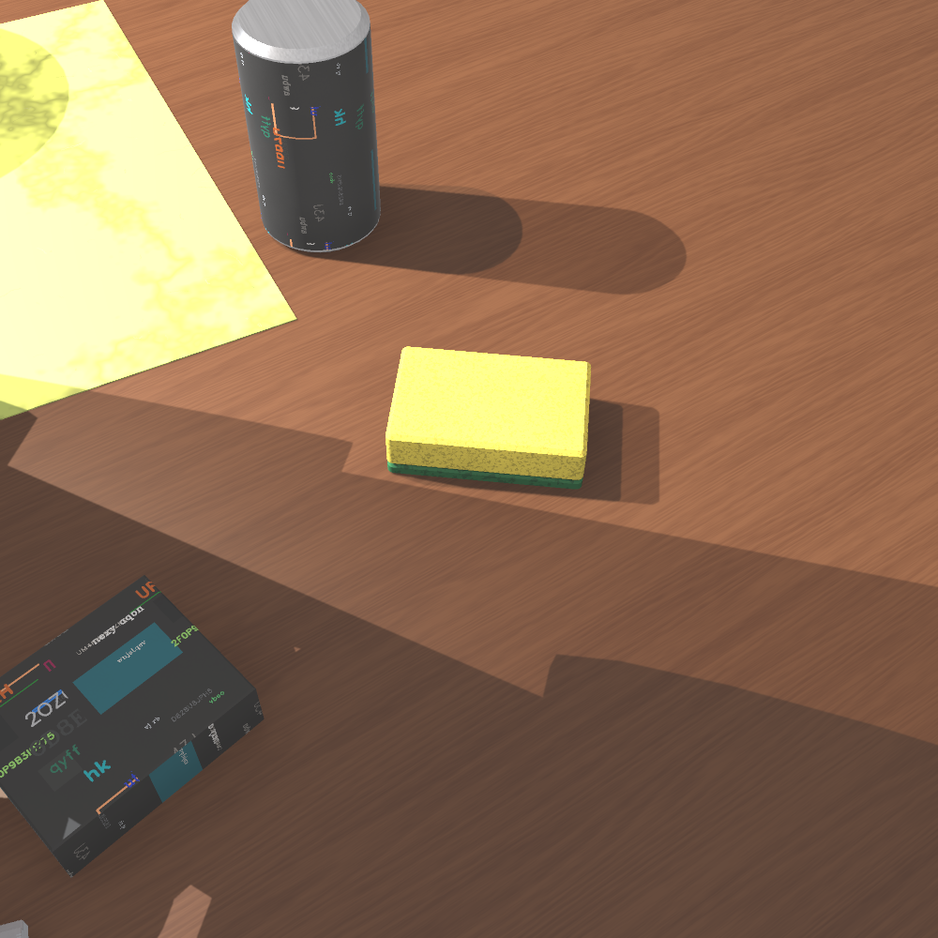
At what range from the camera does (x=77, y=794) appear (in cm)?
40.4

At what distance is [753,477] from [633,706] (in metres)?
0.134

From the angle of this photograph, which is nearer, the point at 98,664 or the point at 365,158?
the point at 98,664

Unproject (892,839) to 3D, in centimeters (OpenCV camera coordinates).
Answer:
(15.8, 13.8, 42.7)

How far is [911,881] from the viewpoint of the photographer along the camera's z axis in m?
0.417

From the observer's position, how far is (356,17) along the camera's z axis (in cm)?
54.6

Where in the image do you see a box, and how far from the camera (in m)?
[115,721], 0.421 m

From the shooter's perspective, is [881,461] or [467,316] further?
[467,316]

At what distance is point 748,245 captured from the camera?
634 millimetres

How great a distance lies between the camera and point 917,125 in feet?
2.317

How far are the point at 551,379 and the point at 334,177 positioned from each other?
0.159m

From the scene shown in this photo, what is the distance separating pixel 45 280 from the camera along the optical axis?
60.6cm

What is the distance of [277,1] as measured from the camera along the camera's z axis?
1.818 feet

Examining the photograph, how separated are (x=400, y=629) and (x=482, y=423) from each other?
0.101 meters

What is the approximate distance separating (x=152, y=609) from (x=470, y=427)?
158 mm

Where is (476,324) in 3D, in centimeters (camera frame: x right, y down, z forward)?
(0.4, -7.5, 59.2)

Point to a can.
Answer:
[310, 119]

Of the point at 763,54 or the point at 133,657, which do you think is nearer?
the point at 133,657

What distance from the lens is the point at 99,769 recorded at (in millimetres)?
410
